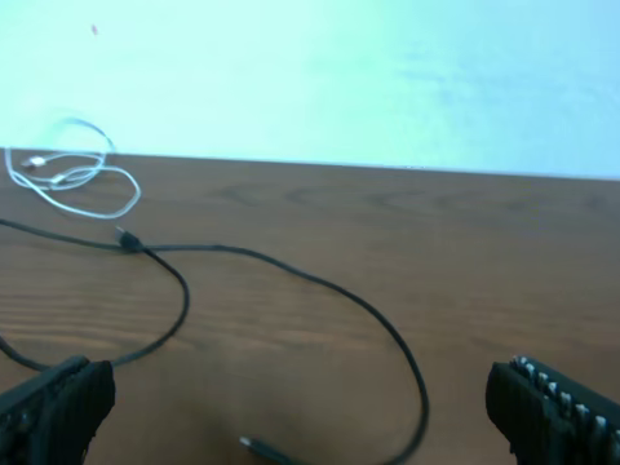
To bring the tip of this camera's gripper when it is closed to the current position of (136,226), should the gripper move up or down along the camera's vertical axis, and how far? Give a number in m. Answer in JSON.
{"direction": "up", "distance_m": 0.040}

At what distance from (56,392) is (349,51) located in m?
0.557

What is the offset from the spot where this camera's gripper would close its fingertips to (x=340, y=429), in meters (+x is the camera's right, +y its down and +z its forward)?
(0.024, 0.105, 0.200)

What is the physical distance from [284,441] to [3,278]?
0.982 feet

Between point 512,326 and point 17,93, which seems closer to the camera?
point 512,326

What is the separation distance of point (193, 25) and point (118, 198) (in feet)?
0.768

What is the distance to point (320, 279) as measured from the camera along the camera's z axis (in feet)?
1.380

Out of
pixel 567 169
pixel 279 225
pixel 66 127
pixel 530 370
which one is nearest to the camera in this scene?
pixel 530 370

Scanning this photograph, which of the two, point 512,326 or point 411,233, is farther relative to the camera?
point 411,233

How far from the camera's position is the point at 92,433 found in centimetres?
8.4

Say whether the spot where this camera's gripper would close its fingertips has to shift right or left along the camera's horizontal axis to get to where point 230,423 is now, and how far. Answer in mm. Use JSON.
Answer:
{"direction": "left", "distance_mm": 53}

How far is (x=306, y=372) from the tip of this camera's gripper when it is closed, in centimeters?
24.8

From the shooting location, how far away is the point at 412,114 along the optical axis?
2.001 feet

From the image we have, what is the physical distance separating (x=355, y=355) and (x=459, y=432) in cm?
9.4

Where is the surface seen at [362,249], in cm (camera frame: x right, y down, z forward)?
(5.8, 1.9, 47.2)

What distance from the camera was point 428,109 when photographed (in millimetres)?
608

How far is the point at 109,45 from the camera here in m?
0.522

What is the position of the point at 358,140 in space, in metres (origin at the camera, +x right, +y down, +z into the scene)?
(0.072, -0.137, 0.626)

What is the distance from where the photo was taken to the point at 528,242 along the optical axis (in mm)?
521

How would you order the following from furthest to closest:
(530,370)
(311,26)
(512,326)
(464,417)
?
(311,26) → (512,326) → (464,417) → (530,370)

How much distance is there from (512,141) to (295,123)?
1.105 ft

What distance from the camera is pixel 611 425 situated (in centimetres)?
6.4

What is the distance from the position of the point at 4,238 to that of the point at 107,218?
0.100 metres

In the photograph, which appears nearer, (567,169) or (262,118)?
(262,118)

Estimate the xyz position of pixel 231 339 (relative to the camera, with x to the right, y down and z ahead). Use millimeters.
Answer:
(-66, 89, 351)

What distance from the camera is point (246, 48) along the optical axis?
53.9 centimetres

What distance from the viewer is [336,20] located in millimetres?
530
